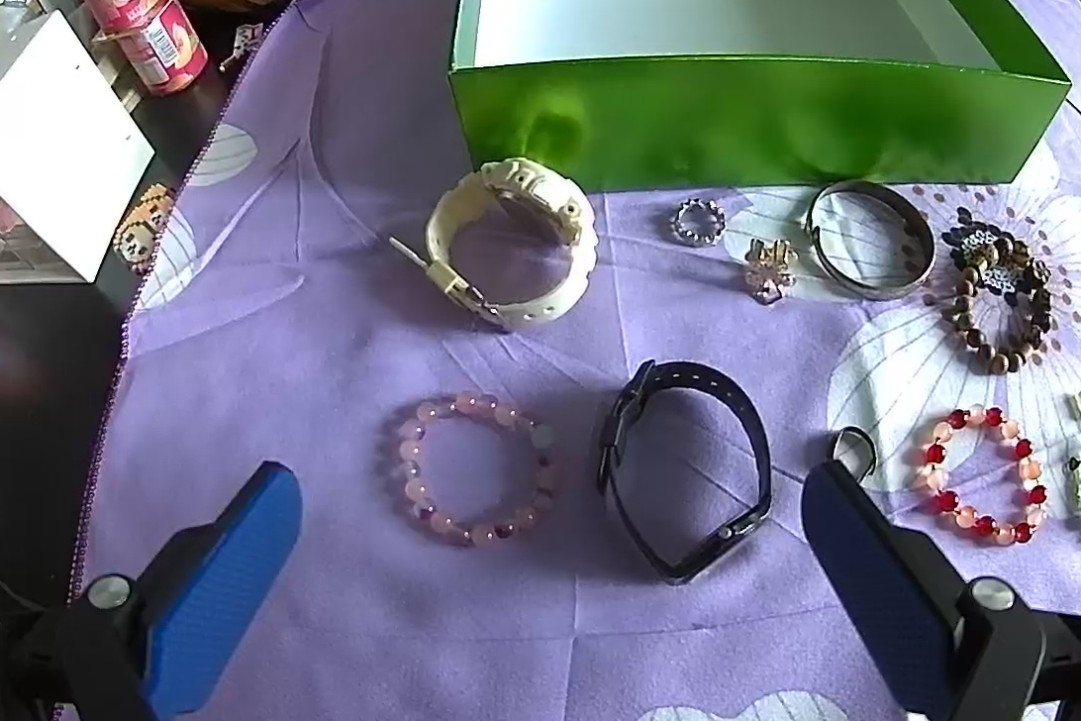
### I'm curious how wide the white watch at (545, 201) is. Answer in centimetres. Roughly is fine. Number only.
6

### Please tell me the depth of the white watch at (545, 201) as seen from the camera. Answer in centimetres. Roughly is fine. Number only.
22

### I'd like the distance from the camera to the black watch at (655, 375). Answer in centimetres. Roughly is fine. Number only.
20

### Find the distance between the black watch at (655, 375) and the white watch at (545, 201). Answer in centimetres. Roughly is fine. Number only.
7

